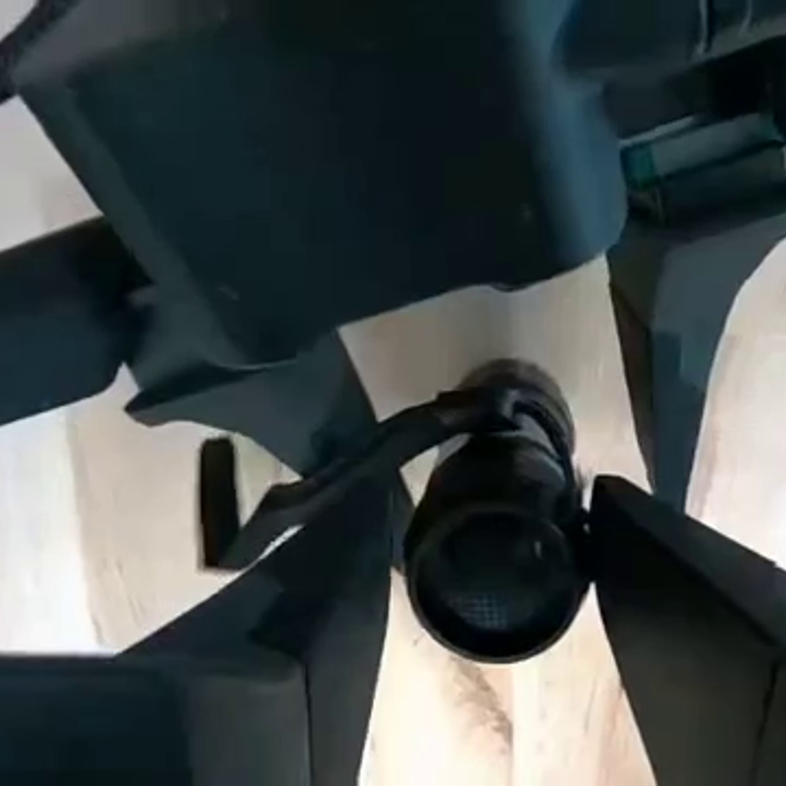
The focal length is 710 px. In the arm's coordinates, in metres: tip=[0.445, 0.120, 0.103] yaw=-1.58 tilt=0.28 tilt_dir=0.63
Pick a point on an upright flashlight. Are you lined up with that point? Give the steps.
Upright flashlight: at (494, 531)
Spot straight below the gripper: (511, 515)
Error right in the image: about -0.002 m
Error up in the image: about 0.002 m
Image right, in the arm's axes = (cos(yaw), sin(yaw)) = (cos(-1.58), sin(-1.58)) = (-0.009, -1.000)
Image up, in the arm's axes = (-sin(yaw), cos(yaw)) = (1.000, -0.009)
Move = error right * image right + error up * image up = -0.002 * (-0.009, -1.000) + 0.002 * (1.000, -0.009) = (0.002, 0.002) m
Goal = tip + move = (0.445, 0.120) + (0.002, 0.002) = (0.447, 0.122) m
Distance to move = sqrt(0.002^2 + 0.002^2) = 0.003 m
Lined up (within 0.02 m)? 0.003 < 0.02, so yes
